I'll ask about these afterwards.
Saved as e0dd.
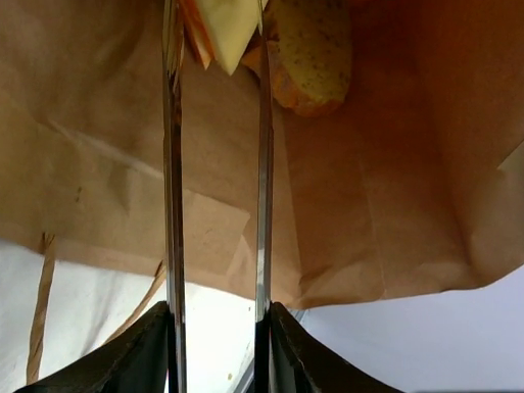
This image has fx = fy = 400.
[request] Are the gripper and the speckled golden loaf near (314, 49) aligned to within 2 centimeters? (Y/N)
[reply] N.
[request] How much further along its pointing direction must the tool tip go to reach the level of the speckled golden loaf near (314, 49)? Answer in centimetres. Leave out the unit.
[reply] 22.3
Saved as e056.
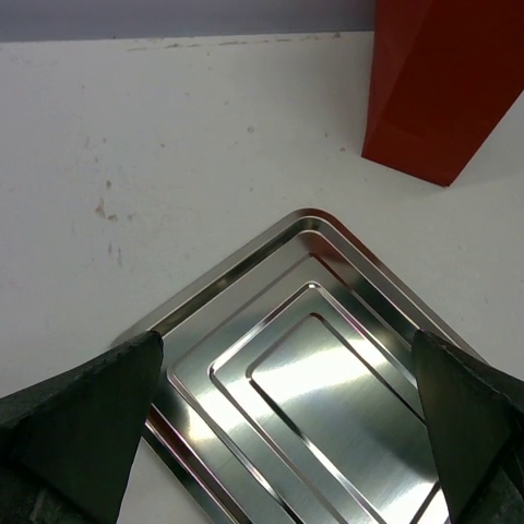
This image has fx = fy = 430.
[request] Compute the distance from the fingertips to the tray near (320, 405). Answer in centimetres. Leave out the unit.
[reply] 22.2
